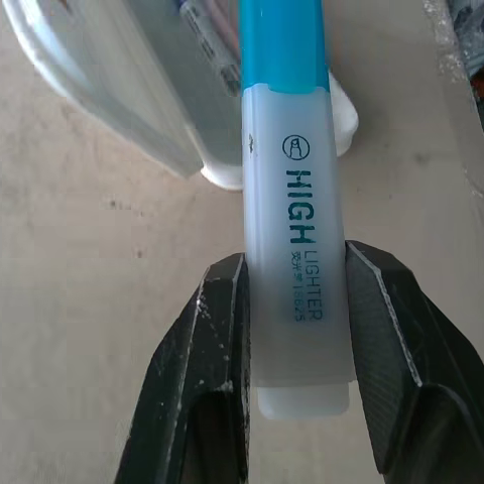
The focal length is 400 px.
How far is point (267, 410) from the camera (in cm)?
9.4
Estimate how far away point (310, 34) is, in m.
0.111
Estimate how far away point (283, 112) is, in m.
0.105
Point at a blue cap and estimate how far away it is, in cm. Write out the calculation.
Pixel: (281, 30)
Edge pixels: (242, 48), (323, 44)
Apparent size = √((323 − 242)² + (48 − 44)²) = 81 px
Real size ≈ 2.3 cm
Depth = focal length × real size / apparent size = 400 × 2.3 / 81 = 11.4 cm
